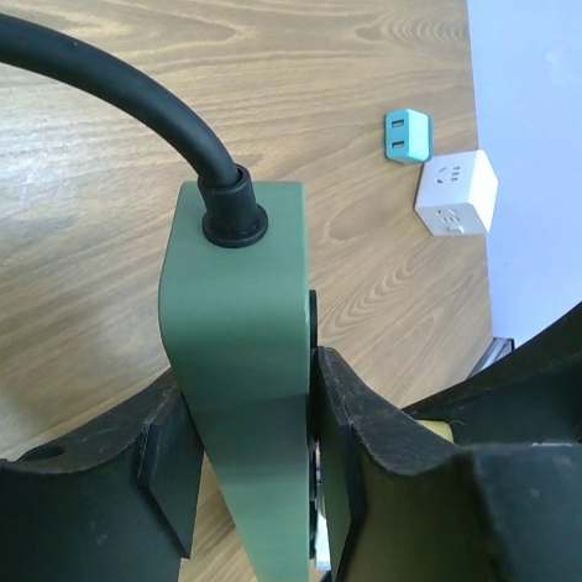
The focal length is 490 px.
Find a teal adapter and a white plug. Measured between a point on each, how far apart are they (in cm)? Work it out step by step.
Teal adapter: at (408, 126), depth ≈ 41.4 cm
White plug: at (457, 188), depth ≈ 45.5 cm
Gap across the image ≈ 7.2 cm
Depth gap = 45.5 - 41.4 = 4.1 cm
Distance = √(gap across the image² + depth gap²) = √(7.2² + 4.1²) = 8.3 cm
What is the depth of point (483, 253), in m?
0.656
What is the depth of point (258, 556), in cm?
20.2
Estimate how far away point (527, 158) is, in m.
0.625
